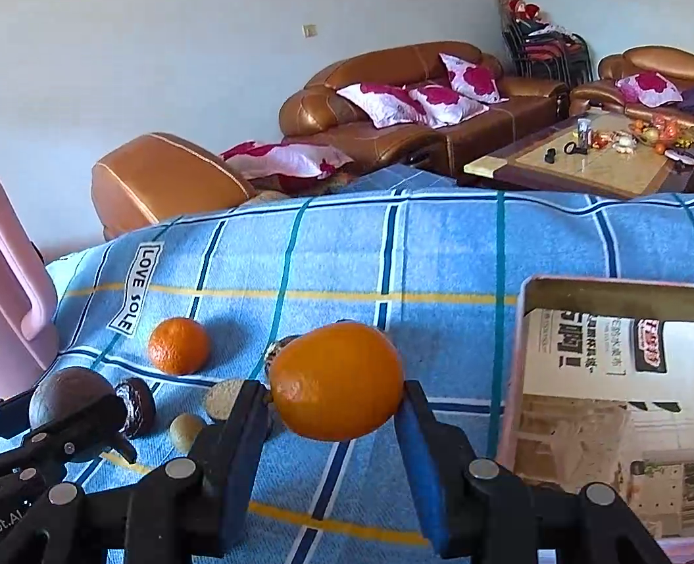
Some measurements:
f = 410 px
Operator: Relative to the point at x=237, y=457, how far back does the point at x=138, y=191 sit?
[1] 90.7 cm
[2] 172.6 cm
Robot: [1]
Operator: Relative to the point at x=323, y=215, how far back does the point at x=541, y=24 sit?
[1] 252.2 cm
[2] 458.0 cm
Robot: [1]
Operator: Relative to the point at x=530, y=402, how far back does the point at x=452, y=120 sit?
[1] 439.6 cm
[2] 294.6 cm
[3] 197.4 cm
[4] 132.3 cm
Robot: [3]
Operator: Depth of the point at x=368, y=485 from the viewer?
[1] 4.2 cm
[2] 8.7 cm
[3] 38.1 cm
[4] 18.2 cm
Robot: [4]
